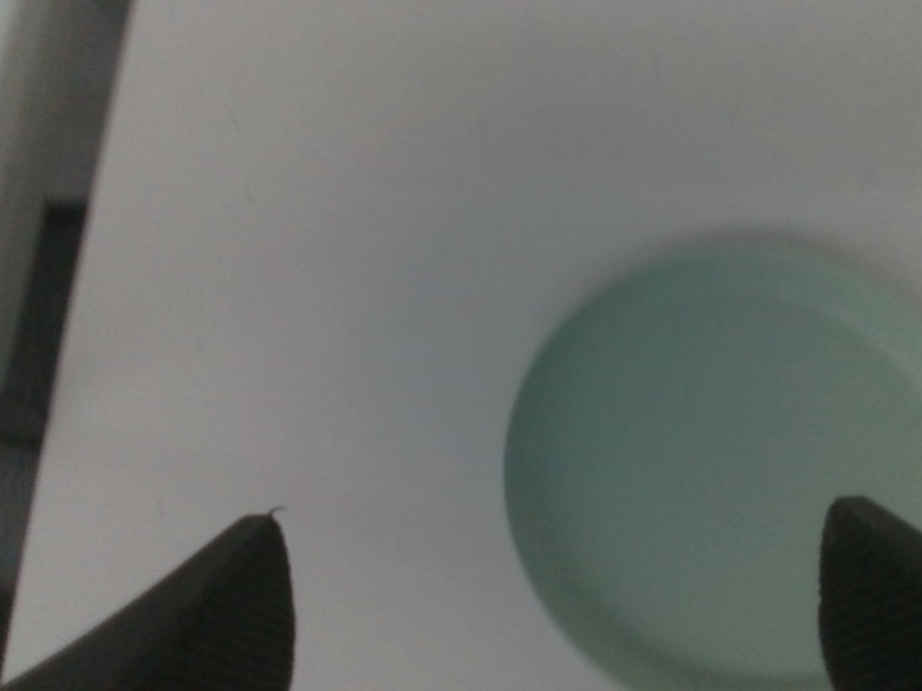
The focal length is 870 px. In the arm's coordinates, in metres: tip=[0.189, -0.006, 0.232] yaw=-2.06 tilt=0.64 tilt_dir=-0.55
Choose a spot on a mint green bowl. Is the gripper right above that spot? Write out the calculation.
Mint green bowl: pixel (744, 392)
Going straight down, the gripper lands at: (522, 586)
Offset right in the picture ~ 0.090 m
Offset up in the picture ~ 0.072 m
Picture right, in the arm's axes = (cos(yaw), sin(yaw)) = (cos(-2.06), sin(-2.06)) = (-0.470, -0.883)
Picture up, in the arm's axes = (-sin(yaw), cos(yaw)) = (0.883, -0.470)
Move = offset right * picture right + offset up * picture up = 0.090 * (-0.470, -0.883) + 0.072 * (0.883, -0.470) = (0.021, -0.113) m
Goal = tip + move = (0.189, -0.006) + (0.021, -0.113) = (0.210, -0.119) m
Length of the move = sqrt(0.021**2 + (-0.113)**2) = 0.115 m
Lined up (within 0.02 m)? 0.115 >= 0.02, so no
